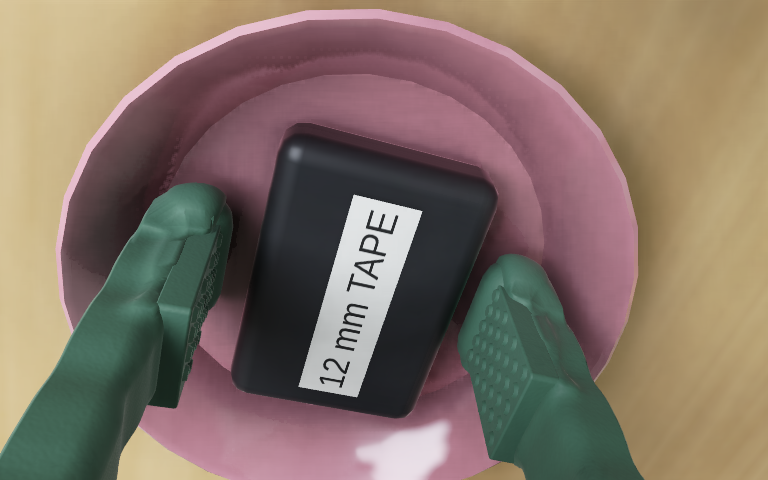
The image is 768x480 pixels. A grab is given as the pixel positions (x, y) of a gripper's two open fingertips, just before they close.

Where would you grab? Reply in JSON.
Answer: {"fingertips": [[209, 347], [513, 150]]}

